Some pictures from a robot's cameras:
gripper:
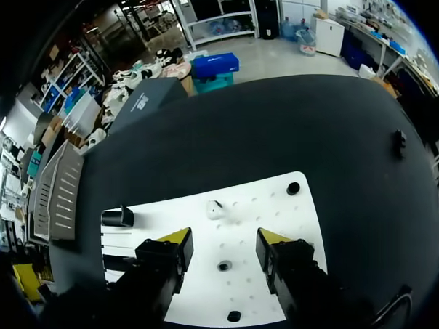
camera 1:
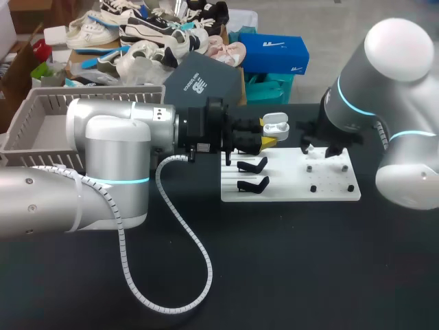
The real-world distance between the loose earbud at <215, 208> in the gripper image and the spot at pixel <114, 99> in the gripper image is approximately 31.3 inches.
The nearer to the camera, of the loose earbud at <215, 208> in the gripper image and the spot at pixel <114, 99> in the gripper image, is the loose earbud at <215, 208> in the gripper image.
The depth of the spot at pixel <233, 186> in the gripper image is 6.3 inches.
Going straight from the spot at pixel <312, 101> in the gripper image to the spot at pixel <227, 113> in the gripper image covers 5.4 inches.
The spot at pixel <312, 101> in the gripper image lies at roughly 7.7 inches from the camera.
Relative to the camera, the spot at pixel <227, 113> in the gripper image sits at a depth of 8.7 inches.
